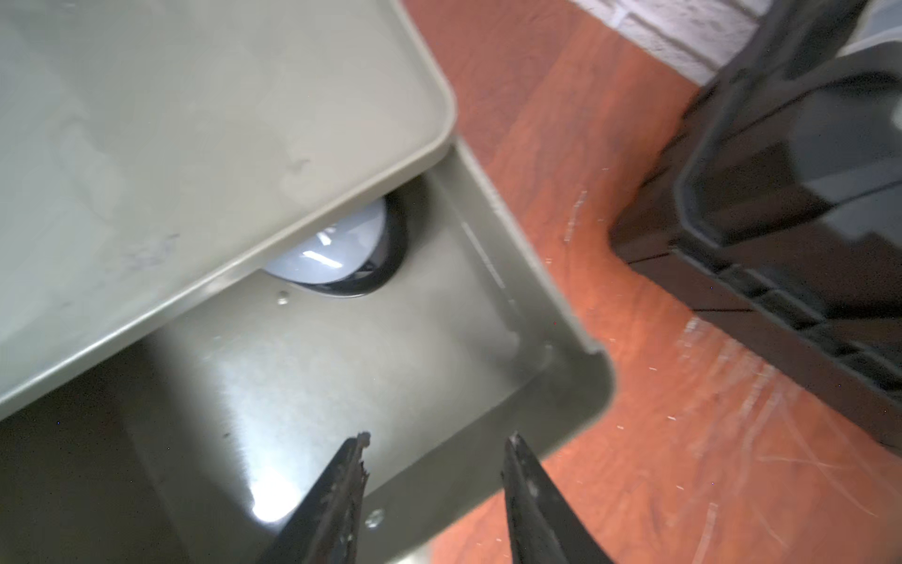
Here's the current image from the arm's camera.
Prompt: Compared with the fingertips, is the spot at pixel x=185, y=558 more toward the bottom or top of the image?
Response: bottom

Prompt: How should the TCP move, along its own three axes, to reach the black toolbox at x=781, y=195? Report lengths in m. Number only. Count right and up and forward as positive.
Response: +0.158, +0.054, +0.084

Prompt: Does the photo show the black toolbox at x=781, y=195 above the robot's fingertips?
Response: yes

